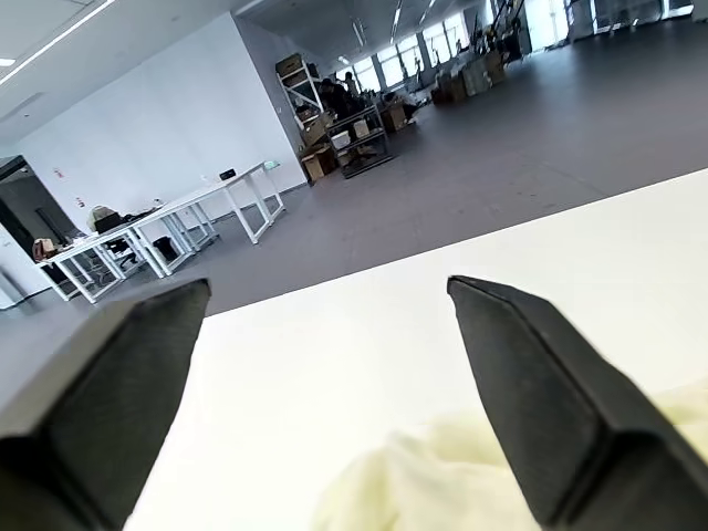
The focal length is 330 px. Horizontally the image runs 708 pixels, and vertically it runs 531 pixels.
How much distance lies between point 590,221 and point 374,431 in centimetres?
33.7

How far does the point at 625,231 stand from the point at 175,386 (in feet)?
1.354

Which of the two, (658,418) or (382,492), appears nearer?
(658,418)

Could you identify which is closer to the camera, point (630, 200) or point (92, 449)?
point (92, 449)

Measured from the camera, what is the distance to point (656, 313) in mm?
237

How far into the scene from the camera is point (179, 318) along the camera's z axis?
0.261 ft

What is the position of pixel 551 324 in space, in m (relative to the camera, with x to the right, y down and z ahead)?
(0.038, 0.008, 0.064)

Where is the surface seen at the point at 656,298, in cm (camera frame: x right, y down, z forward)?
(22.7, 1.3, 24.9)

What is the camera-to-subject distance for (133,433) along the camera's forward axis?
0.202ft

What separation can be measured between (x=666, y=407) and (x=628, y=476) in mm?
191

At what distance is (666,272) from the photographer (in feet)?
0.872

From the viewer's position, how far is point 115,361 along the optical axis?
5.9 centimetres

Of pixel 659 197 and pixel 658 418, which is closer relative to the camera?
pixel 658 418

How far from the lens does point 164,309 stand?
7.4 cm

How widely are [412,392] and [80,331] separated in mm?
237

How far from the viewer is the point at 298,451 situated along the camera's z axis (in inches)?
10.18

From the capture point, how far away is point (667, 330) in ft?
0.728
